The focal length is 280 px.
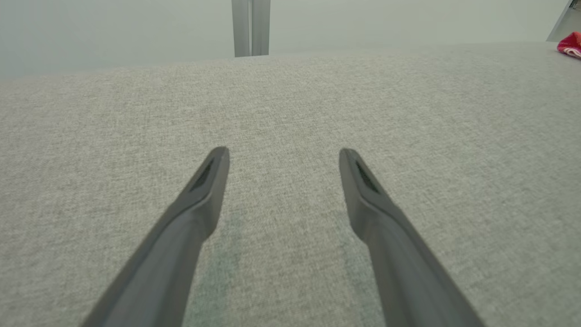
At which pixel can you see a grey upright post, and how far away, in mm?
(250,2), 521 mm

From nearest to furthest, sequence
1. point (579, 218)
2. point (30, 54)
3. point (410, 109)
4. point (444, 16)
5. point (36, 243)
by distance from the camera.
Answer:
point (36, 243), point (579, 218), point (410, 109), point (30, 54), point (444, 16)

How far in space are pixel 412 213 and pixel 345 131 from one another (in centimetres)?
6.5

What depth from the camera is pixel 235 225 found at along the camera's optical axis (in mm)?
119

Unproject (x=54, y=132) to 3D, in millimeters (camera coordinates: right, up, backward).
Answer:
(-143, 18, -155)

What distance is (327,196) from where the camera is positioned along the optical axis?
5.30 inches

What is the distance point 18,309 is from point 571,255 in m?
0.218

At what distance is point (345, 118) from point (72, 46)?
0.541 m

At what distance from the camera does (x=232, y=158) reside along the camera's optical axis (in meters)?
0.149

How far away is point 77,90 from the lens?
0.200 m

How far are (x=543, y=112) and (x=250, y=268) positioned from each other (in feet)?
0.830

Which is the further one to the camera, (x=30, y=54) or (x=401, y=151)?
(x=30, y=54)

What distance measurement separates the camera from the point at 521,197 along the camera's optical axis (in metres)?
0.145

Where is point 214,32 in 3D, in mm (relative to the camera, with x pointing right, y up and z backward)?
(-153, 264, -526)

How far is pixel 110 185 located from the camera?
0.421 feet

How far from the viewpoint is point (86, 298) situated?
9.3 cm

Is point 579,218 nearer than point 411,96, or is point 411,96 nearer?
point 579,218

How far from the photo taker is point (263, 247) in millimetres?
113
